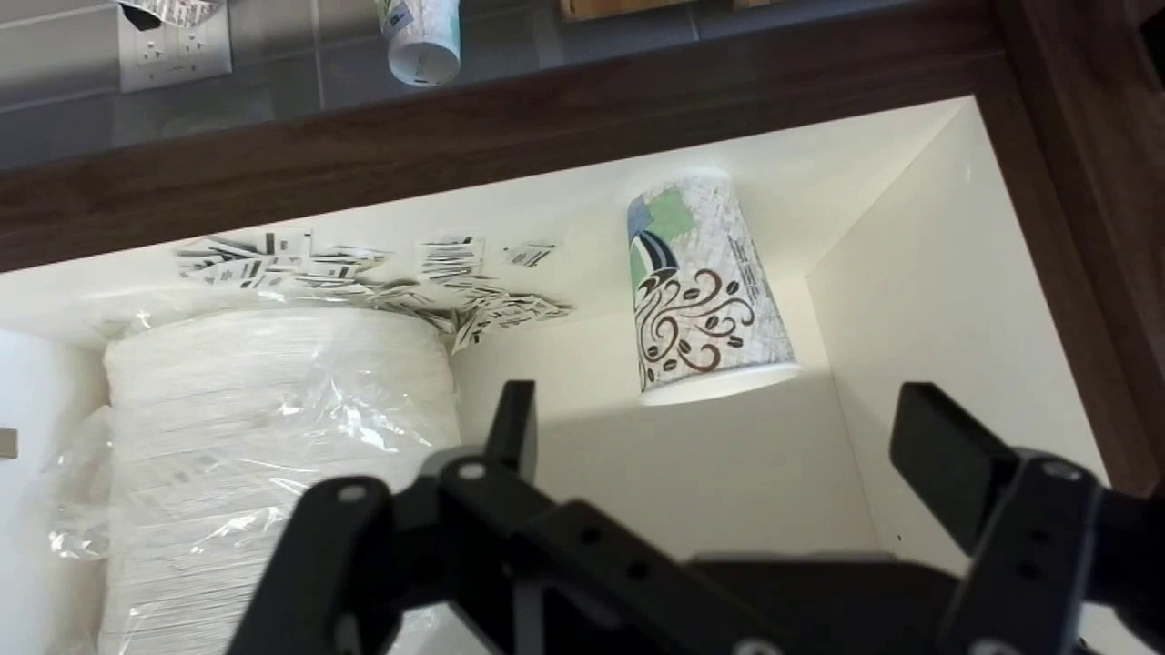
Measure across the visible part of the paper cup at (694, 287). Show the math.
Real size ≈ 6.7 cm
Opposite edges: (634, 305), (762, 268)
Apparent size = √((762 − 634)² + (305 − 268)²) = 133 px
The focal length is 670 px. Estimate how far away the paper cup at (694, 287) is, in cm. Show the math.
Depth = focal length × real size / apparent size = 670 × 6.7 / 133 = 33.8 cm
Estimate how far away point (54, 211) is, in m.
0.332
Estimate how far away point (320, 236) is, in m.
0.350
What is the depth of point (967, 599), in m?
0.076
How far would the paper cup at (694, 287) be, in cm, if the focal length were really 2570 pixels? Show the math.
Depth = focal length × real size / apparent size = 2570 × 6.7 / 133 = 129.5 cm
